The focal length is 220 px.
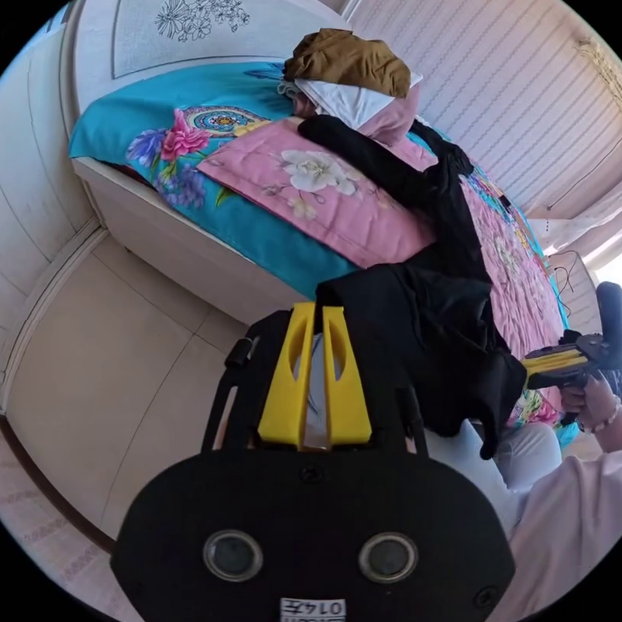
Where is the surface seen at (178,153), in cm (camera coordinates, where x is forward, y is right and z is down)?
(27.1, -22.9, -26.2)

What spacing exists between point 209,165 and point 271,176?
10.5cm

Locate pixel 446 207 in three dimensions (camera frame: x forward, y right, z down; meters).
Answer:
(0.366, 0.279, -0.213)

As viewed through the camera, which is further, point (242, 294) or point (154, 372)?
point (154, 372)

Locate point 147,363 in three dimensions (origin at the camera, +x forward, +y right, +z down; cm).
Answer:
(64.5, -58.6, 19.2)

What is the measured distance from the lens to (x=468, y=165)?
896 millimetres

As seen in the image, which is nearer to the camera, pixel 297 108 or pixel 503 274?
pixel 297 108

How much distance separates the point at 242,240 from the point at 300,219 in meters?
0.099

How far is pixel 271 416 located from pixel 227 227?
0.323 m

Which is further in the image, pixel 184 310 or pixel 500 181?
pixel 500 181

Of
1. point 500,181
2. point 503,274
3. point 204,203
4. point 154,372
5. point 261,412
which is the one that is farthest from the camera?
point 500,181

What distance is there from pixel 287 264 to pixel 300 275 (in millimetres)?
25

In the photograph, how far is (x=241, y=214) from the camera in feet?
1.010

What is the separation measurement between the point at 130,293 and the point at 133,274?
0.090m

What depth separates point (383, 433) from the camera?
2.39 inches

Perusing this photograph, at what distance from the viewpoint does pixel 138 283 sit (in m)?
0.731

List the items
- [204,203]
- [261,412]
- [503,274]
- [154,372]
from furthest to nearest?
[154,372] > [503,274] > [204,203] > [261,412]

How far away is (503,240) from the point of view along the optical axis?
653 mm

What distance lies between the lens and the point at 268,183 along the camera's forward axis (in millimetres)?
299

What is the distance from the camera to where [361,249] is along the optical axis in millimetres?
320

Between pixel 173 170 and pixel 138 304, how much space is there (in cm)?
64.8

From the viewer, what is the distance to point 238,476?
1.82 inches

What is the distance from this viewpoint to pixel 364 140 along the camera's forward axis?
1.208 ft
